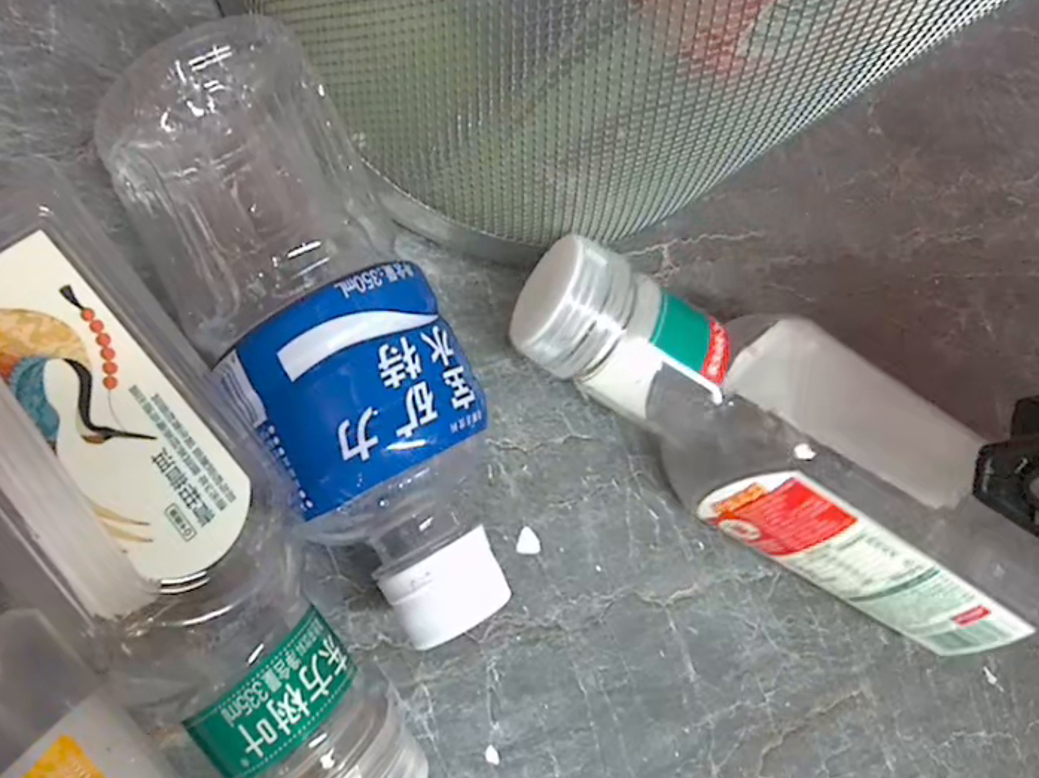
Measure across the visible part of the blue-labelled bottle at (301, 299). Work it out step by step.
True size ≈ 15.9 cm
Edge pixels: (168, 41), (470, 626)
Apparent size = √((470 - 168)² + (626 - 41)²) = 658 px
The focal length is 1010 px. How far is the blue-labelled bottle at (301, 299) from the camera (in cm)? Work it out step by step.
Distance from the camera = focal length × true size / apparent size = 1010 × 15.9 / 658 = 24.4 cm
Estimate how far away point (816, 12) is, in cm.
23.8
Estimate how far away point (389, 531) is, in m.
0.263
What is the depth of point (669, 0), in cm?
24.1
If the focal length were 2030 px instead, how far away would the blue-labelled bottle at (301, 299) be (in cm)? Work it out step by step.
Distance from the camera = focal length × true size / apparent size = 2030 × 15.9 / 658 = 49.1 cm
